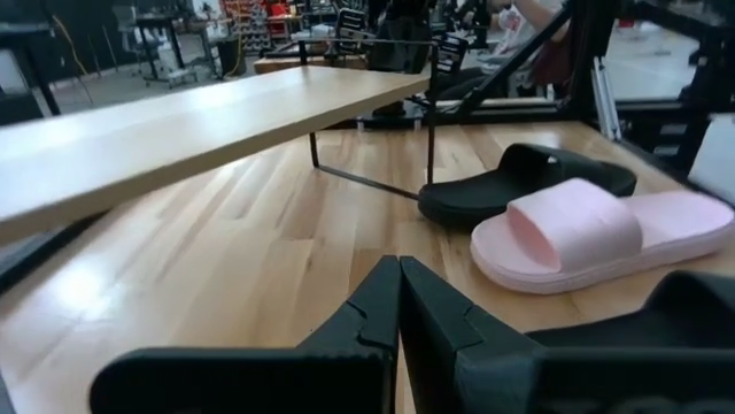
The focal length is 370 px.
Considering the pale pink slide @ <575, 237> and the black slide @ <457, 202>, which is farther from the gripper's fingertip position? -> black slide
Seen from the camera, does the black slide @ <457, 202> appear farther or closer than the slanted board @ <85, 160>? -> farther
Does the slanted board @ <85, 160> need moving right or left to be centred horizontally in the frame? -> right
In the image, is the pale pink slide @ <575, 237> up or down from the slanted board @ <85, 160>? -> down
